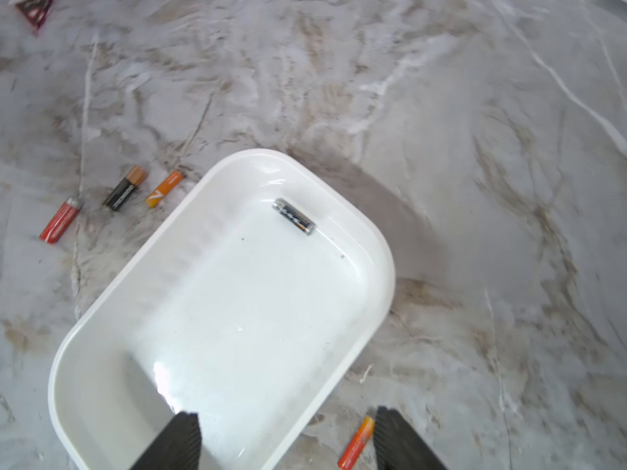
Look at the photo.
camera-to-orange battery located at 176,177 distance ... 13 inches.
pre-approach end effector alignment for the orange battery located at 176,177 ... Left: 5 inches; up: 0 inches.
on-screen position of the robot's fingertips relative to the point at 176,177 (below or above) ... Below.
